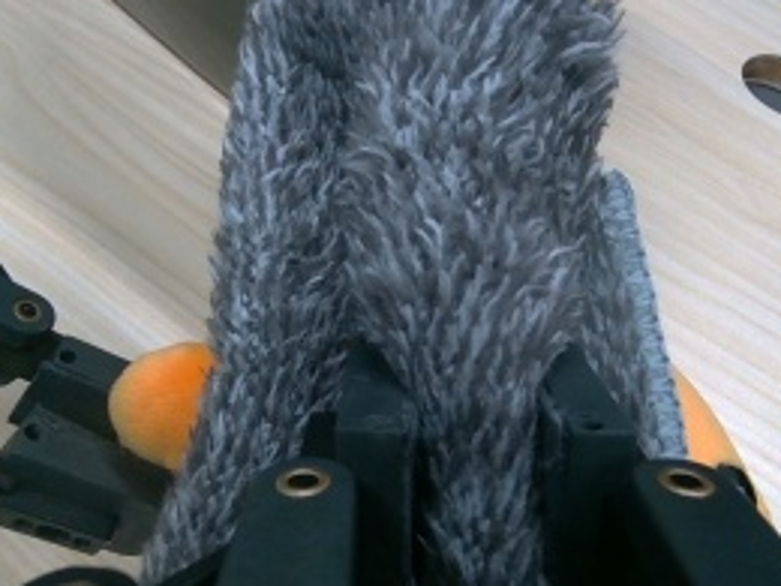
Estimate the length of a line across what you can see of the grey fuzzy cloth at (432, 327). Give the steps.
True size ≈ 6.6 cm
Edge pixels: (219, 287), (667, 371)
Apparent size = √((667 − 219)² + (371 − 287)²) = 456 px
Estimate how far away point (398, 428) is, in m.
0.073
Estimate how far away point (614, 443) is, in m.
0.073
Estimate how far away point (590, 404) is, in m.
0.077
